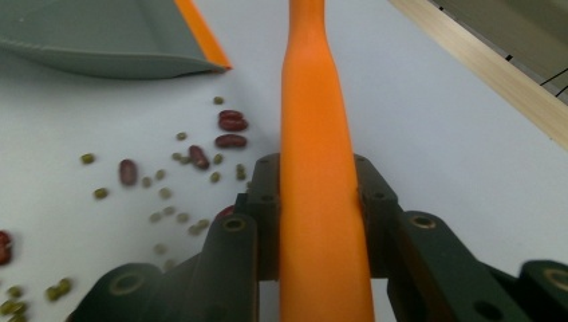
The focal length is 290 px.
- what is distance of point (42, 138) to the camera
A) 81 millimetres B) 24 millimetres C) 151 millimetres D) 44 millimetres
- C) 151 millimetres
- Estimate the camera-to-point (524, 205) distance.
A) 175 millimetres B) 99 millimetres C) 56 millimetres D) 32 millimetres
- A) 175 millimetres
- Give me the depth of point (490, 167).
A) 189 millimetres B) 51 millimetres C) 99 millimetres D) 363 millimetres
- A) 189 millimetres
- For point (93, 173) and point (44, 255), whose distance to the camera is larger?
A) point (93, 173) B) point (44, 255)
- A) point (93, 173)
